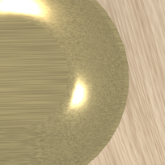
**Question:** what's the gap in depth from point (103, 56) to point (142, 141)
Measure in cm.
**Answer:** about 5.3 centimetres

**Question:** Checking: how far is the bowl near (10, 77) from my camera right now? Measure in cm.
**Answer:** about 23.5 centimetres

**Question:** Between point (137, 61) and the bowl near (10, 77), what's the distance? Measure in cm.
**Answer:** about 10.0 centimetres

